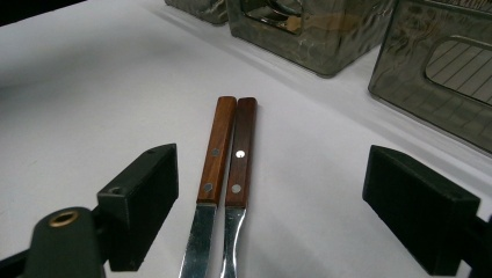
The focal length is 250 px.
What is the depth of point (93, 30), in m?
0.377
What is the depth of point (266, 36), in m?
0.260
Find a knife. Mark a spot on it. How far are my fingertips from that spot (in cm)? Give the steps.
Where the fingertips would meet: at (265, 153), depth: about 11.2 cm
Knife: at (194, 264), depth: about 13.1 cm
Forward = object depth - fingertip depth = 13.1 - 11.2 = 1.9 cm
Right of the fingertips: about -3.6 cm
Down from the fingertips: about 5.9 cm
Distance = sqrt(forward^2 + right^2 + down^2) = sqrt(1.9^2 + (-3.6)^2 + 5.9^2) = 7.2 cm
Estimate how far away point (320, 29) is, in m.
0.204
